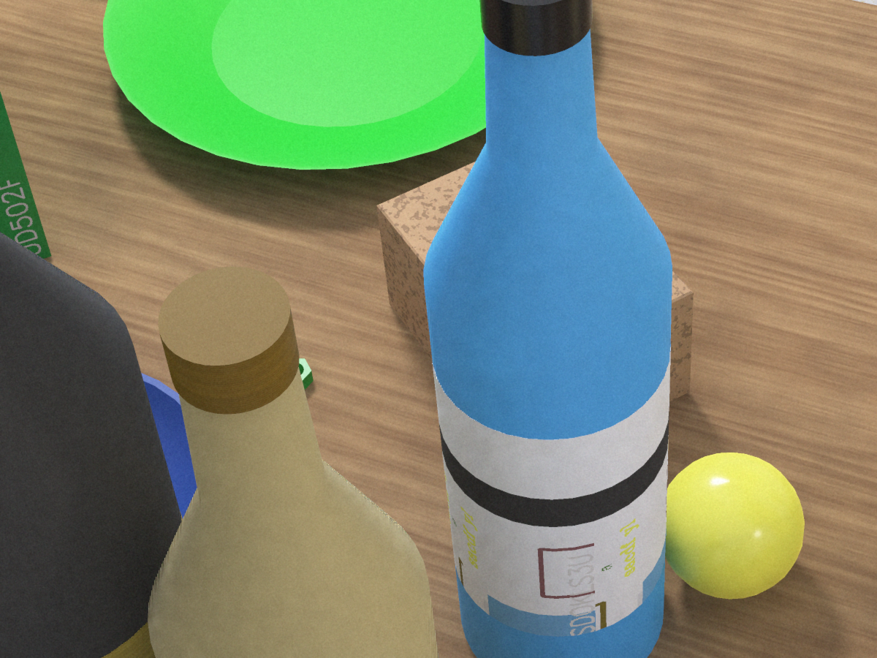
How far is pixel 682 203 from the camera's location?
88.5 cm

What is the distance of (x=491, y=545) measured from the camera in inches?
26.23

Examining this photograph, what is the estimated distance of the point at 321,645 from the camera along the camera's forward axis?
19.81 inches

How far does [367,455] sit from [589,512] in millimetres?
179

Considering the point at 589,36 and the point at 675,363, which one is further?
the point at 675,363

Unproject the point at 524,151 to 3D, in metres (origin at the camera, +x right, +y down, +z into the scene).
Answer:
(0.024, -0.049, 0.554)

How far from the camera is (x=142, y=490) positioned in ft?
1.79

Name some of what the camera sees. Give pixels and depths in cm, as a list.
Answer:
- ball (732,526): 71.0 cm

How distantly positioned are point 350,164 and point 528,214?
32.5cm

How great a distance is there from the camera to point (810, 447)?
0.79 m

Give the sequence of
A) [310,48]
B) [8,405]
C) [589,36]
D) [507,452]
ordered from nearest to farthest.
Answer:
[8,405]
[589,36]
[507,452]
[310,48]

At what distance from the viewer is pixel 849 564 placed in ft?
2.47

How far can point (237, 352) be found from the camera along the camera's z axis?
44.3 cm

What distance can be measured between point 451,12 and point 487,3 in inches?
18.11

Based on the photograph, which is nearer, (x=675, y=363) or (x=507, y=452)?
(x=507, y=452)

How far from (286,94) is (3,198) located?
0.509 feet

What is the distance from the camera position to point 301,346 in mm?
845

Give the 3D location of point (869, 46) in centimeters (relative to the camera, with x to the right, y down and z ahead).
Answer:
(20.4, -13.4, 94.6)
